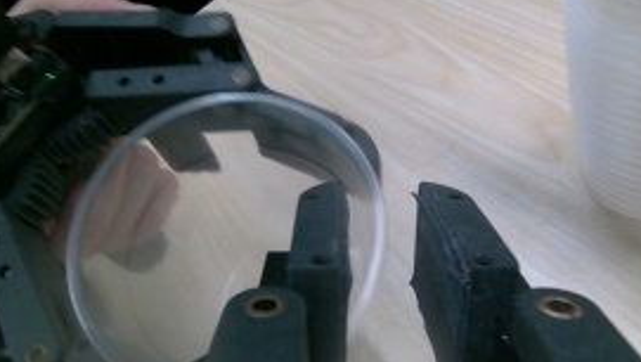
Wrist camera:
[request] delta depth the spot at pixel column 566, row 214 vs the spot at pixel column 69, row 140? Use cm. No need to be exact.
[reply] 7
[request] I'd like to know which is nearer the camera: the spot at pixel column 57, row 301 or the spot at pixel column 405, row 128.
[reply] spot at pixel column 57, row 301
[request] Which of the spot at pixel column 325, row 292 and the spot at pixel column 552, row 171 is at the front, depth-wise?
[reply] spot at pixel column 325, row 292
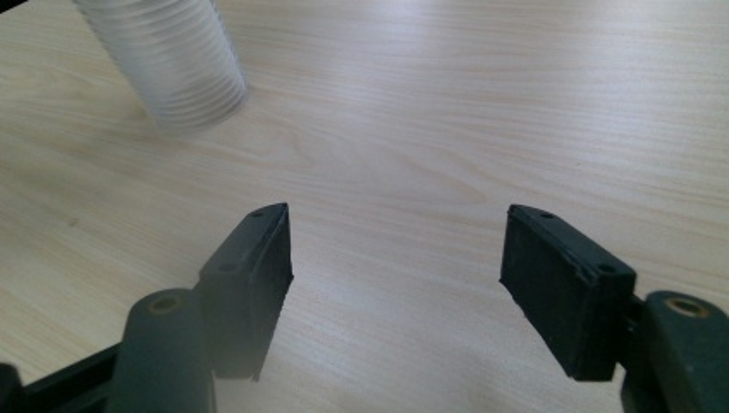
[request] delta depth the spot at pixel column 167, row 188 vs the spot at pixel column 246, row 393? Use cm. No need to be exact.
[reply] 8
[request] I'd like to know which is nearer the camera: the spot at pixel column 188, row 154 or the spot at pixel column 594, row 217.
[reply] spot at pixel column 594, row 217
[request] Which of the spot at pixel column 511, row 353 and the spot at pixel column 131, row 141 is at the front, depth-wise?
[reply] spot at pixel column 511, row 353
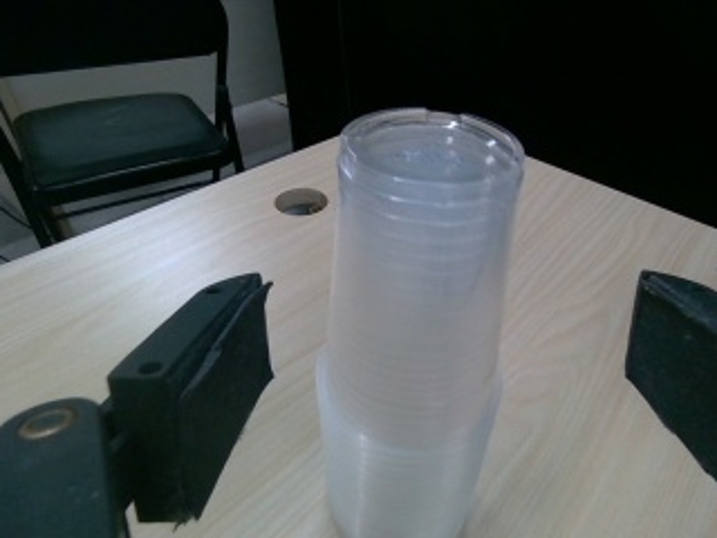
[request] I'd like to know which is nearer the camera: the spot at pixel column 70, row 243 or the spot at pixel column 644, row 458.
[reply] spot at pixel column 644, row 458
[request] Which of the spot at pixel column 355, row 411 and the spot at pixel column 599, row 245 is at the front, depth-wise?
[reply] spot at pixel column 355, row 411
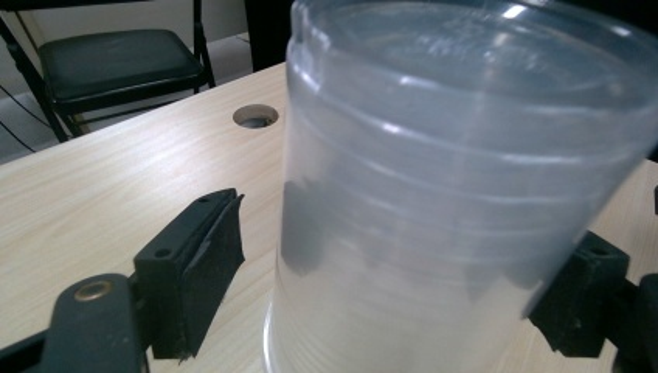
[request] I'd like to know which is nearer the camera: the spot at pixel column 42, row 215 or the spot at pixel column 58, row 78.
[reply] spot at pixel column 42, row 215
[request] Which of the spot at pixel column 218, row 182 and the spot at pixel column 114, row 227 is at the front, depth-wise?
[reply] spot at pixel column 114, row 227
